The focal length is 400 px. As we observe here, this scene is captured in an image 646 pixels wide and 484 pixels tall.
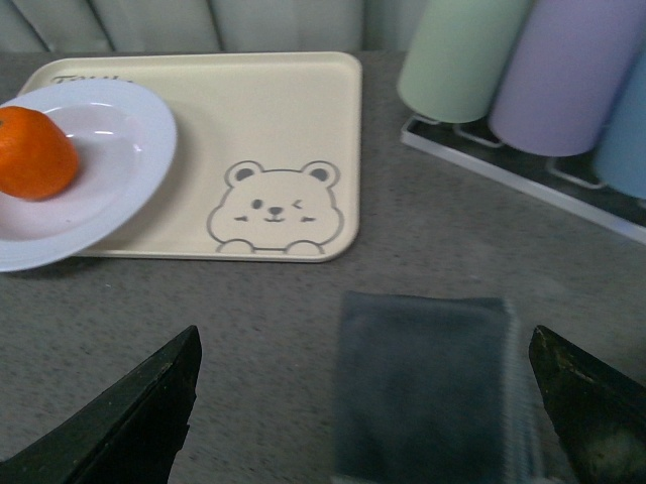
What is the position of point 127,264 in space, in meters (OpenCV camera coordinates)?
(-0.163, 0.015, 0.333)

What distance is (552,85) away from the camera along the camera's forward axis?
259 mm

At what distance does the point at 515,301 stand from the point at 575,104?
0.140 meters

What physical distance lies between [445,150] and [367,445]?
0.256 metres

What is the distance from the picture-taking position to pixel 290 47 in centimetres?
47.1

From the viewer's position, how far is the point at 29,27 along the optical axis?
48.7 centimetres

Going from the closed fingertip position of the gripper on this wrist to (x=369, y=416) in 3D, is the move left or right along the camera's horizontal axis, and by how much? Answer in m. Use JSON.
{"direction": "right", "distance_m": 0.021}

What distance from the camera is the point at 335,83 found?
1.436 ft

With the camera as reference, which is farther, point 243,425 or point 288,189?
point 288,189

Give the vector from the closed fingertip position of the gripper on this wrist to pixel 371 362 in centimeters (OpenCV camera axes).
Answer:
(2.4, 5.4, 16.4)

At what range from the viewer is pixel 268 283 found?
314 millimetres

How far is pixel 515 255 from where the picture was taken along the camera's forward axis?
313 millimetres

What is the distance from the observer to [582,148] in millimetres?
284

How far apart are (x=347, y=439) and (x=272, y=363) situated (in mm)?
72

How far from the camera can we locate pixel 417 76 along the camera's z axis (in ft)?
1.013

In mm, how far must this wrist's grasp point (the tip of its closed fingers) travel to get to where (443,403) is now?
179

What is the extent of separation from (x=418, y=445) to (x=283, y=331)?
0.383 ft

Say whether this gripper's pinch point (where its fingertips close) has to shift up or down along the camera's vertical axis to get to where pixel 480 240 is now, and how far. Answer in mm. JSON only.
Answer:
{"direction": "up", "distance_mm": 28}

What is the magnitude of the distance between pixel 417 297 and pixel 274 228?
132mm

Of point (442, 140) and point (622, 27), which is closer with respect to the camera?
point (622, 27)

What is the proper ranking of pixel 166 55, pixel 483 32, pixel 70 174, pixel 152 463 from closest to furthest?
1. pixel 152 463
2. pixel 483 32
3. pixel 70 174
4. pixel 166 55

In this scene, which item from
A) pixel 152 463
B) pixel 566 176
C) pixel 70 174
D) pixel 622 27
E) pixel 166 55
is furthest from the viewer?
pixel 166 55

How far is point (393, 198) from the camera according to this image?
1.153ft

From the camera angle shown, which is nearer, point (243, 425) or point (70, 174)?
point (243, 425)

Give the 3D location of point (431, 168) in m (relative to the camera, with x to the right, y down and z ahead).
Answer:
(0.098, -0.071, 0.366)

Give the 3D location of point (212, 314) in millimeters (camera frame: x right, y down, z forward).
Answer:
(-84, 51, 304)

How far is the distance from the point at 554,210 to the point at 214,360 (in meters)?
0.296
